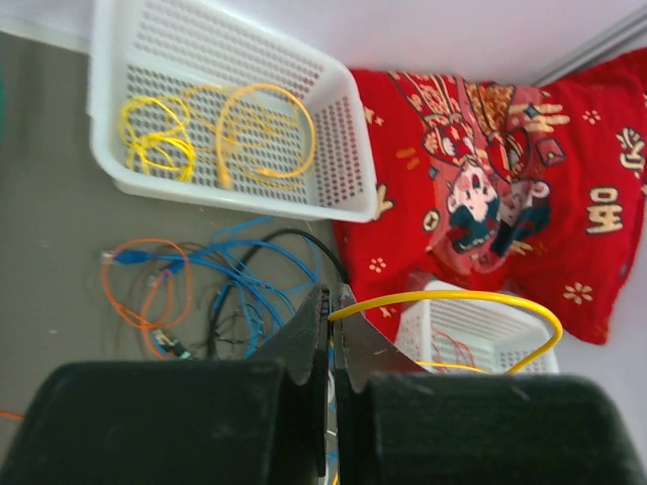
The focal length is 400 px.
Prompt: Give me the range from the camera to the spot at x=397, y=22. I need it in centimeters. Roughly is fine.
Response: 57

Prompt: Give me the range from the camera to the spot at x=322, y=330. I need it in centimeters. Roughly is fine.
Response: 10

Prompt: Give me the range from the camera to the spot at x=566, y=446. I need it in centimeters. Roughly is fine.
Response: 3

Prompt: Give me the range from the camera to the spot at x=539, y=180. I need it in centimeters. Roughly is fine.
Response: 65

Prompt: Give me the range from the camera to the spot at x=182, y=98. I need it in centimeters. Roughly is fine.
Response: 52

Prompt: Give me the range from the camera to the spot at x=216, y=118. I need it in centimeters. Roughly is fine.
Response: 55

